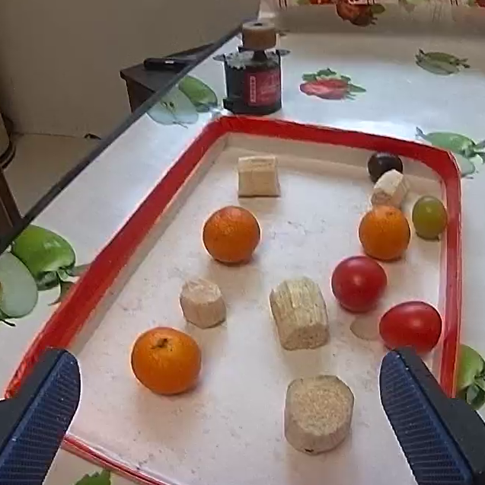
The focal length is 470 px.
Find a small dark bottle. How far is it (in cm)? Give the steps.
Position in the image: (253, 75)
Endpoints: (223, 64), (282, 68)
Size in pixels = √((282 - 223)² + (68 - 64)²) = 59 px
True size ≈ 5.7 cm
Depth = focal length × true size / size in pixels = 470 × 5.7 / 59 = 45.4 cm
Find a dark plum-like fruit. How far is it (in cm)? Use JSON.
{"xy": [384, 166], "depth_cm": 34.7}
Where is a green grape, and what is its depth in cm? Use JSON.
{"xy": [429, 215], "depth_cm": 29.7}
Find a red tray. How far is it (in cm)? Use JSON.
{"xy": [107, 253], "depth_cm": 27.8}
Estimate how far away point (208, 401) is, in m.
0.226
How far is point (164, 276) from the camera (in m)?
0.298
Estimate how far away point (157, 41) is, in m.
1.612
